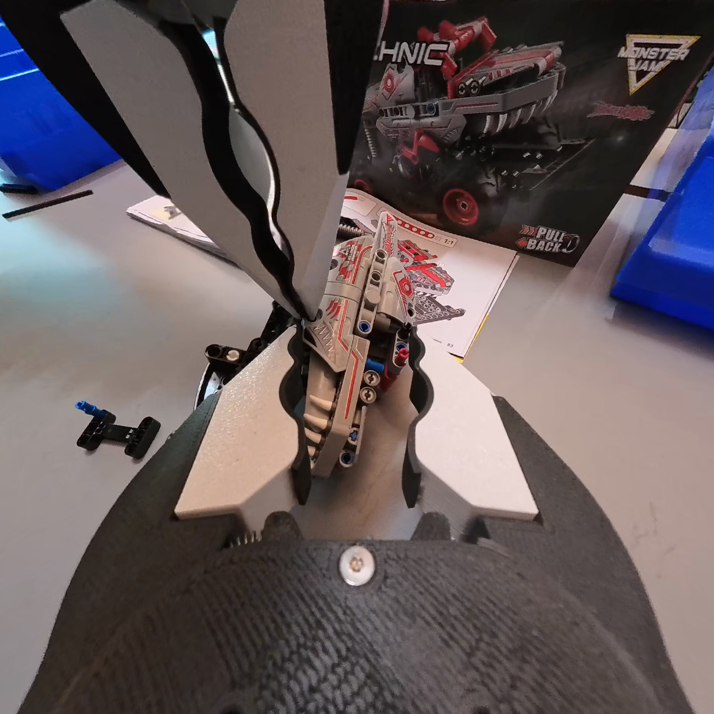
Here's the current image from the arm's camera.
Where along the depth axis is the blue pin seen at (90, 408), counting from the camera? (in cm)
17.6 centimeters or so.
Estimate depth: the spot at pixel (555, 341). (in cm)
Estimated at 20.2 centimeters.
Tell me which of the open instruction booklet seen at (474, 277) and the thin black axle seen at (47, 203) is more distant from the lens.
The thin black axle is deeper.
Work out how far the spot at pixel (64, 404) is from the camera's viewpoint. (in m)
About 0.199 meters.
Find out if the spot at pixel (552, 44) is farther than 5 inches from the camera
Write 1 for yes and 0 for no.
1
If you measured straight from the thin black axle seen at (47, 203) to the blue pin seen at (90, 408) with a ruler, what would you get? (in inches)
approx 13.6 inches
